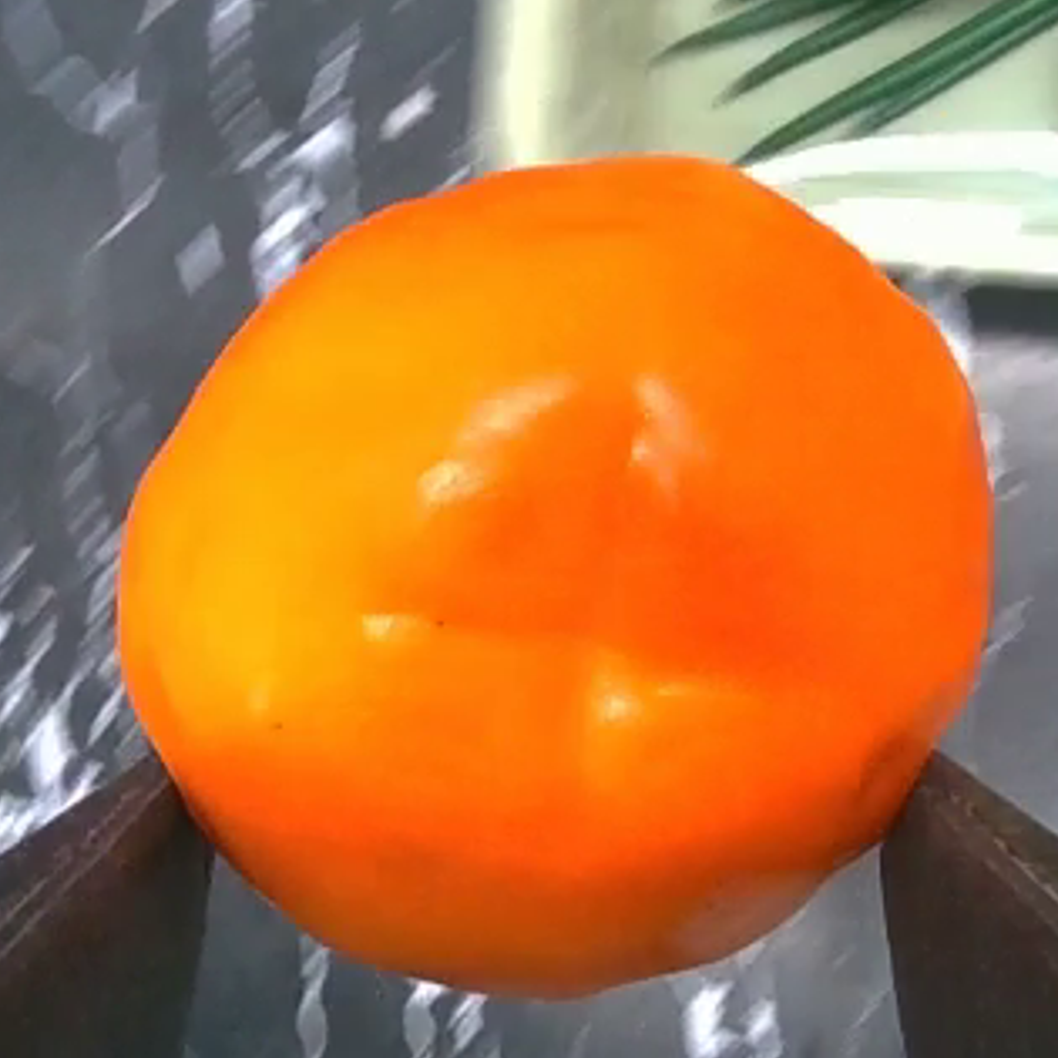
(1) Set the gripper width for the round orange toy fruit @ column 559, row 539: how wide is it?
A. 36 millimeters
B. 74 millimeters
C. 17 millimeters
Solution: B.
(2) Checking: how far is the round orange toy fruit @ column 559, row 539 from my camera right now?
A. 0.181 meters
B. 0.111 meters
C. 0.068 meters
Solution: B.
